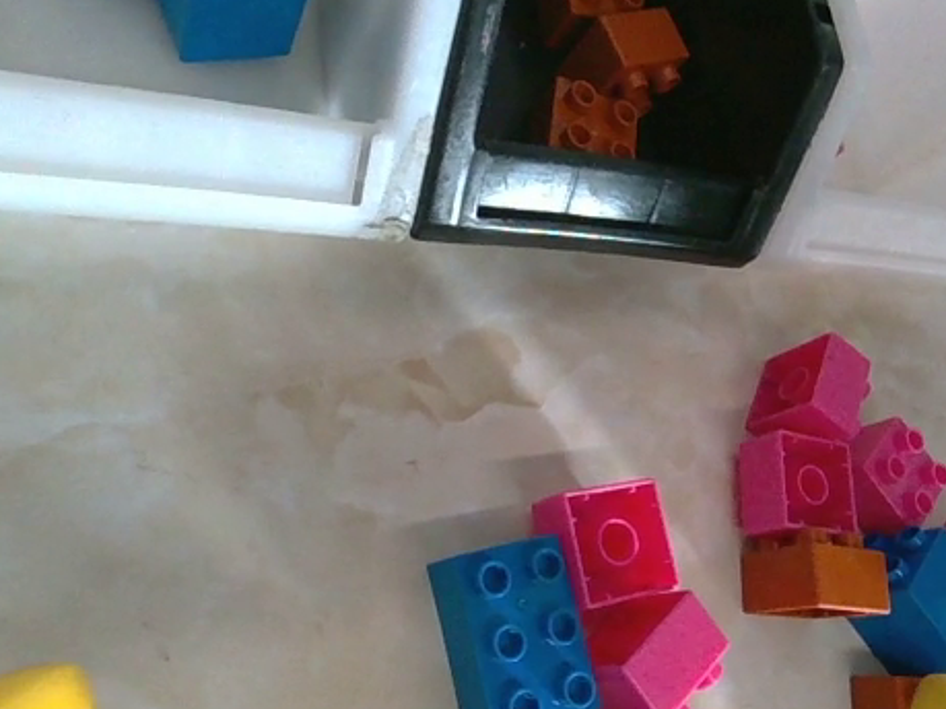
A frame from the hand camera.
After releasing the pink lego seen at <813, 388>, which way in the camera image should the wrist move to get to the blue lego seen at <520, 662>, right or left?
Answer: left
If the image were spun a whole turn in its own plane, would the pink lego seen at <813, 388> lie to the right or left of the blue lego seen at <520, 662>?
Answer: right
